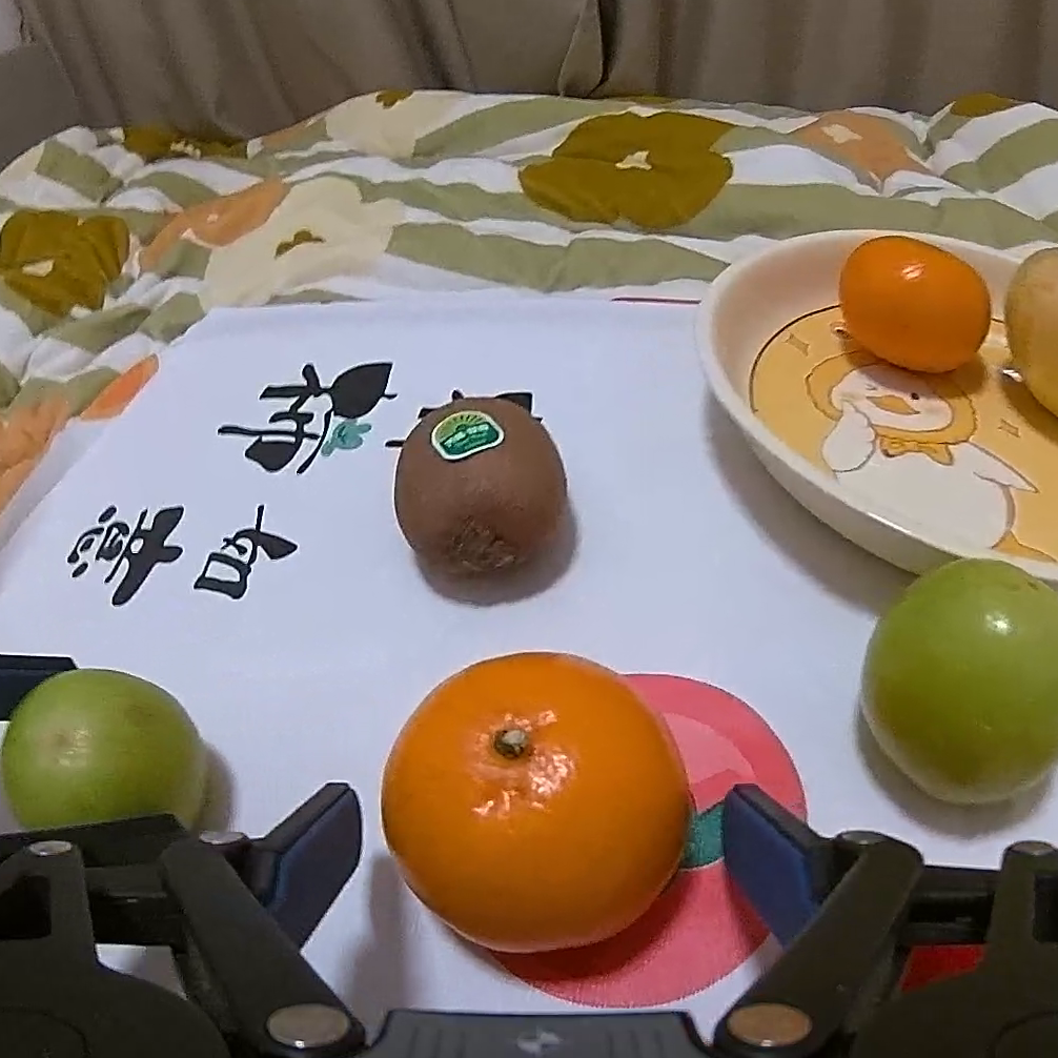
Report the depth value at the bowl. Use inches.

~9 inches

Looking at the kiwi, how wide is it (inches)?

~2 inches

I'm trying to figure out if the kiwi or the apple near 975,670 is closer to the camera. Which?

The apple

